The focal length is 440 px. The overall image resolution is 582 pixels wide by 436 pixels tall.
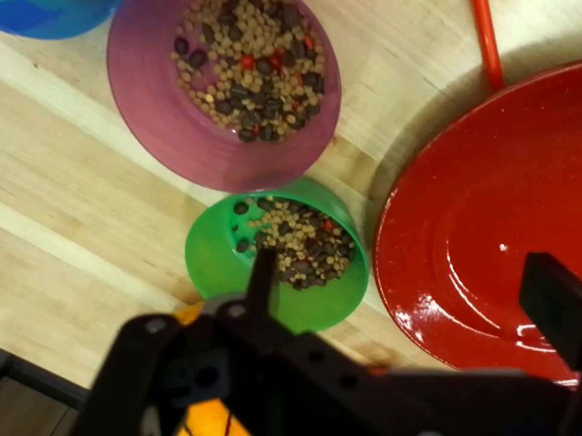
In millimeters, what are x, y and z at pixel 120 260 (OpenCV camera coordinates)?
(-140, 35, 377)

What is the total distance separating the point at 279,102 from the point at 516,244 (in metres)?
0.187

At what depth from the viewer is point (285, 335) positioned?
0.332 ft

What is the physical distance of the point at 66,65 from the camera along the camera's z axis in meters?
0.287

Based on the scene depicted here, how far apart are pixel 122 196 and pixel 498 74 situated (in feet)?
0.870

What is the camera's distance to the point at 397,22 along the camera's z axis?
0.777 feet

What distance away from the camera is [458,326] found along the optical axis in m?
0.330

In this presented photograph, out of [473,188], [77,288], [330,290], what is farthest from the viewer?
[77,288]

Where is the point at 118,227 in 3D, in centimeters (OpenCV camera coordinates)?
(-13.4, 0.8, 35.7)

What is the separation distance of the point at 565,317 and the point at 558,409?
5.6 centimetres

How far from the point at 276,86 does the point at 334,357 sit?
0.652 feet

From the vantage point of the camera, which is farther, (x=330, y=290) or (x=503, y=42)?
(x=330, y=290)

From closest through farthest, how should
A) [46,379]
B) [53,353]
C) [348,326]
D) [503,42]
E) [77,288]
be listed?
[503,42] < [348,326] < [77,288] < [53,353] < [46,379]

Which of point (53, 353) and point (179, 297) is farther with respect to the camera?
point (53, 353)

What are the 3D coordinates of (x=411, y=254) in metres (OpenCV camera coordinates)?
(0.083, 0.025, 0.300)

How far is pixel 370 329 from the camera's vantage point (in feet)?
1.214

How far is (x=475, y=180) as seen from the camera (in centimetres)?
27.5

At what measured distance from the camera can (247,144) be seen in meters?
0.287

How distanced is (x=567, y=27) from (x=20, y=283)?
1.520ft

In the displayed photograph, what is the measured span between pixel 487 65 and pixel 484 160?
0.185 feet

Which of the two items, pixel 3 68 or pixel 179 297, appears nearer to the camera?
pixel 3 68

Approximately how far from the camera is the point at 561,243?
0.291 metres

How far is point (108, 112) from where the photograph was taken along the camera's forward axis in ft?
0.985
